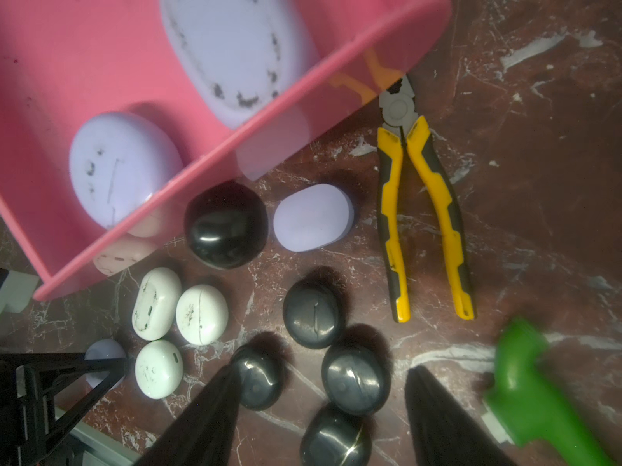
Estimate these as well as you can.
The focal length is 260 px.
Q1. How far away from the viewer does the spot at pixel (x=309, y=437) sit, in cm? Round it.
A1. 19

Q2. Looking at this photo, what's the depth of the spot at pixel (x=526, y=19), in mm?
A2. 158

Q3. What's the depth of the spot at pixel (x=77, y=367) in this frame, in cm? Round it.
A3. 24

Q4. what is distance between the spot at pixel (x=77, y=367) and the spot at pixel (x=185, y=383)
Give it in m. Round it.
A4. 0.09

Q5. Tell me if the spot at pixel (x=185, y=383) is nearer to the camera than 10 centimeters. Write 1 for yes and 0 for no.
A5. 0

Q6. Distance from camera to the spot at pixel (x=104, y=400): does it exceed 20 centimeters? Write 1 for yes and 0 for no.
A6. 1

